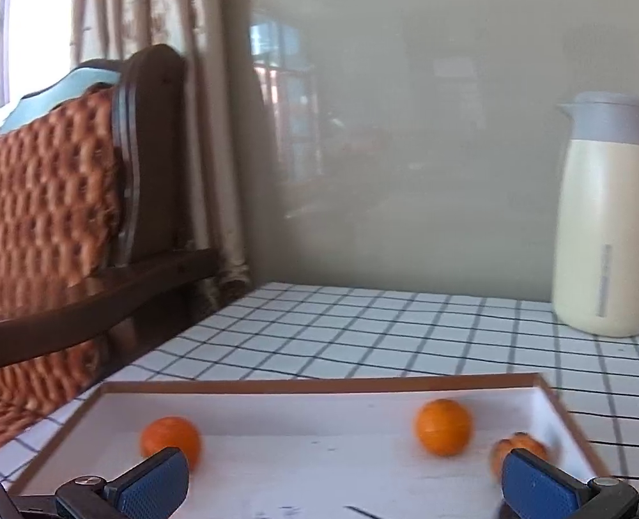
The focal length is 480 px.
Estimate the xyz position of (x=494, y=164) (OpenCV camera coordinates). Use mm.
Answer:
(238, -137, 622)

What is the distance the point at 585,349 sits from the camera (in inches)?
17.38

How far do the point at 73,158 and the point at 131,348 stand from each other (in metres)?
0.324

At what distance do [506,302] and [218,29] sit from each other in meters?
0.616

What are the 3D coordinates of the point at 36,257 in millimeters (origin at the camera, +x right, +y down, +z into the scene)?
(-481, -21, 712)

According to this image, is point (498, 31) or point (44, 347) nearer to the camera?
point (44, 347)

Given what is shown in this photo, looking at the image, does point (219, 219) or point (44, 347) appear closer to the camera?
point (44, 347)

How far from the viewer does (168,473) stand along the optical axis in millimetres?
115

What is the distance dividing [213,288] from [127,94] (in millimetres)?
350

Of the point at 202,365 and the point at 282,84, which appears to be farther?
the point at 282,84

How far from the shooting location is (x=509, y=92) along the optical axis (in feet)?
1.942

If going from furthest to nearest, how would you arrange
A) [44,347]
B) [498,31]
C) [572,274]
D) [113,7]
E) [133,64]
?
[113,7] → [133,64] → [498,31] → [572,274] → [44,347]

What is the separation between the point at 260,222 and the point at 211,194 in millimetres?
95

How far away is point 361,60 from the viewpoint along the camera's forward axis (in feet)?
2.198

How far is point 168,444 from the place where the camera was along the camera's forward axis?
284 millimetres

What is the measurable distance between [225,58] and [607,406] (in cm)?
73.0

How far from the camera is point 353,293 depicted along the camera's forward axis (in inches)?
26.97

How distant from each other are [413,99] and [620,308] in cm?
39.7

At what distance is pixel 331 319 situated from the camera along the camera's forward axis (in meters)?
0.580

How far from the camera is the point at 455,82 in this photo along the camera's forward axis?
62.1 cm

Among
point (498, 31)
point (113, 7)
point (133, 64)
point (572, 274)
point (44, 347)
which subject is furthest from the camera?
point (113, 7)

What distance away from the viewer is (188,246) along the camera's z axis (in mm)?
774

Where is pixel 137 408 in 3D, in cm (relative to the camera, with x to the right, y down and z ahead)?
(-14.3, 11.1, 33.8)
